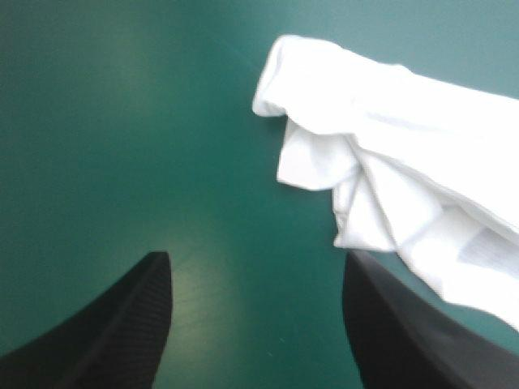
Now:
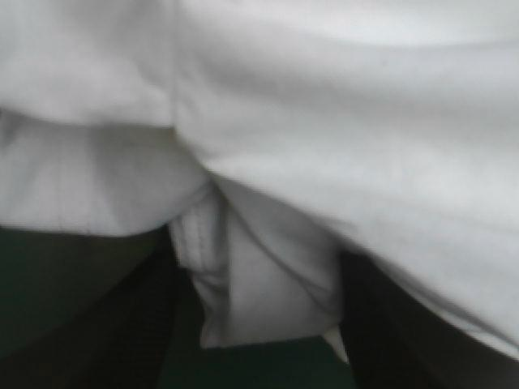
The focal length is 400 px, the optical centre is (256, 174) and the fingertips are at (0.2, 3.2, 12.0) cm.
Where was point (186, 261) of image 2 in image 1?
[337, 206]
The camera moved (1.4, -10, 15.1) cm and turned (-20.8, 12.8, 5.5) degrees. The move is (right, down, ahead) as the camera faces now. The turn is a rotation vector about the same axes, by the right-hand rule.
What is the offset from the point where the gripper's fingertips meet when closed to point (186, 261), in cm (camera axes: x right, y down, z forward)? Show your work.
Match in image 1: (337, 206)
Lens distortion: small
Corrected for the turn = (337, 206) rotated by (20.8, -12.8, -5.5) degrees = (243, 54)
Parallax in y = 54 - 261 = -207 px
Pixels from centre = 54 - 174 = -120 px
Depth = (focal length * move down - pixels from centre * move ahead) / parallax = (400 * (-10) - (-120) * 15.1) / (-207) = (-4000 - (-1812)) / (-207) = -2188 / (-207) = 10.6 cm
Right of the camera = (x - centre x) * depth / focal length = (186 - 256) * 10.6 / 400 = -1.9 cm
Down from the camera = (y - centre y) * depth / focal length = (261 - 174) * 10.6 / 400 = 2.3 cm
Offset = (right, down, depth) - fingertips = (-1.9, 2.3, 10.6) - (0.2, 3.2, 12.0) = (-2.1, -0.9, -1.4) cm
Would the fingertips close on that exact spot? maybe
